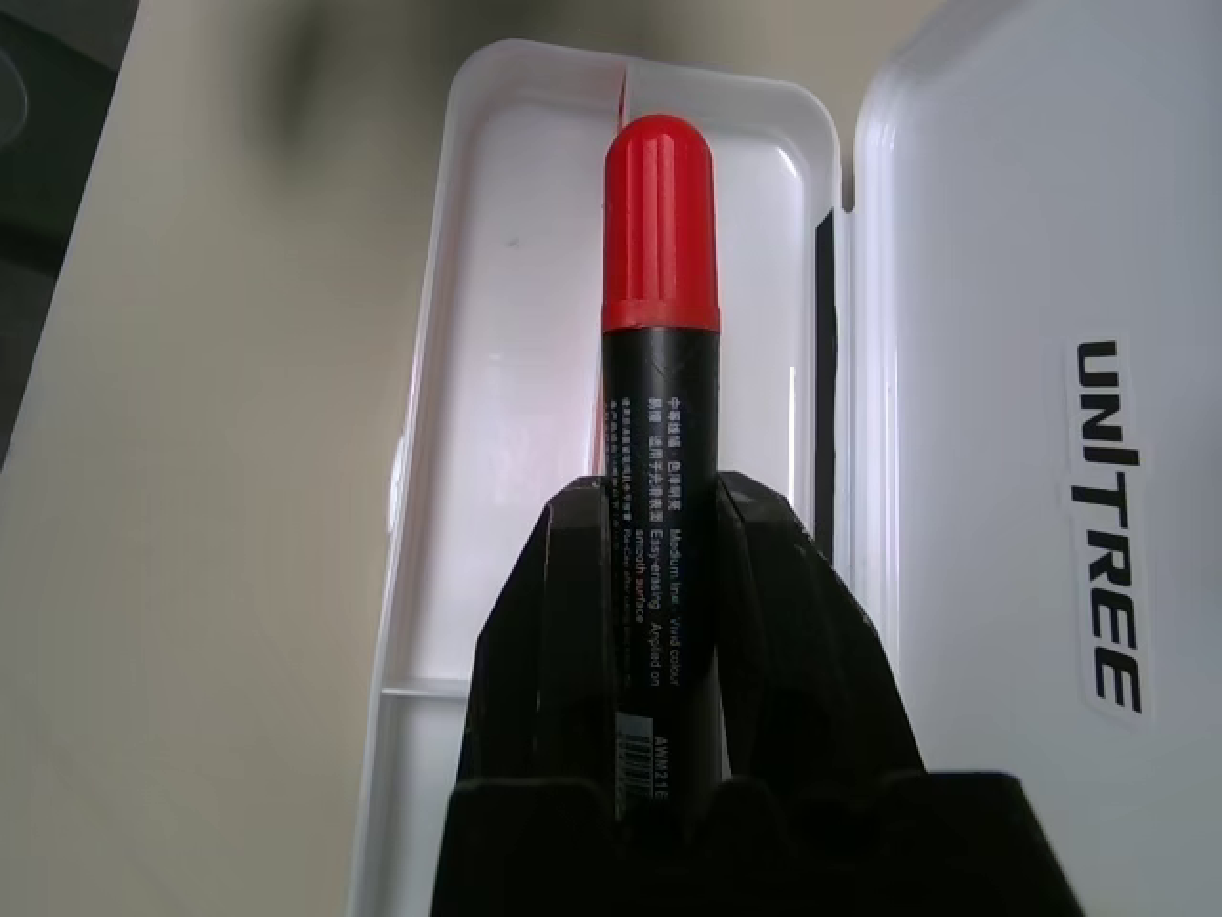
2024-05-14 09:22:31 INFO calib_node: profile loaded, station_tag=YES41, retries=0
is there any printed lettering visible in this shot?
Yes, there is printed lettering in view.
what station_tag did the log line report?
YES41
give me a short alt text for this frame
A black gripper holds a marker above an open white plastic case.
Give the depth of the marker at (661,287) relative to the camera. A rough figure will do. Use a full sentence.
The picture puts the marker at (661,287) at a depth of 0.11 m.
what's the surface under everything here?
a plain beige tabletop
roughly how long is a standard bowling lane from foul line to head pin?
It's 60 feet, or about 18.3 metres.
